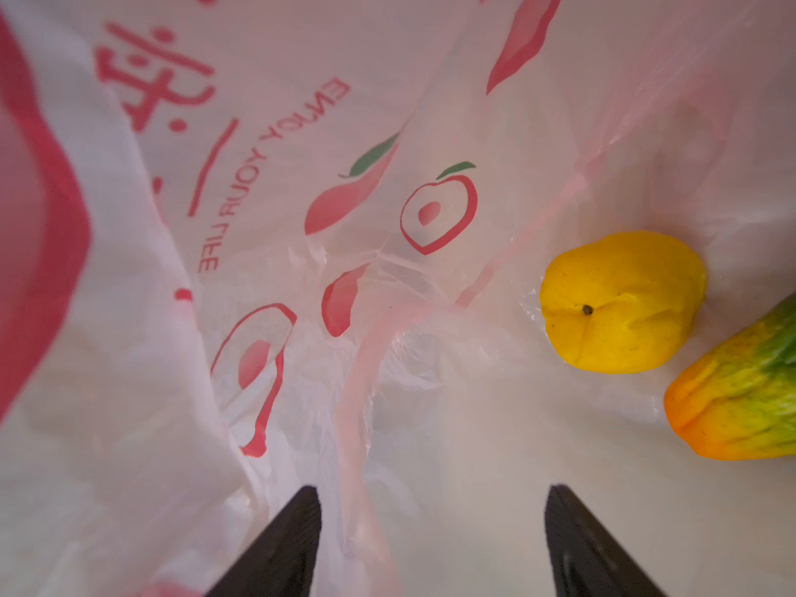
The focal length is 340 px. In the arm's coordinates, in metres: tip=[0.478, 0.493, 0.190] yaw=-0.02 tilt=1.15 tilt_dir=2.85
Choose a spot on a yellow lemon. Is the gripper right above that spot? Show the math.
Yellow lemon: pixel (621, 288)
Spot straight below the gripper: (713, 399)
Offset right in the picture ≈ -0.036 m
Offset up in the picture ≈ 0.041 m
Picture right, in the arm's axes = (cos(yaw), sin(yaw)) = (cos(-0.02), sin(-0.02)) = (1.000, -0.020)
Picture up, in the arm's axes = (-sin(yaw), cos(yaw)) = (0.020, 1.000)
Move = offset right × picture right + offset up × picture up = -0.036 × (1.000, -0.020) + 0.041 × (0.020, 1.000) = (-0.035, 0.042) m
Target = tip + move = (0.478, 0.493) + (-0.035, 0.042) = (0.443, 0.535) m
Length of the move = √((-0.035)² + 0.042²) = 0.055 m
Lined up (within 0.02 m)? 0.055 ≥ 0.02, so no
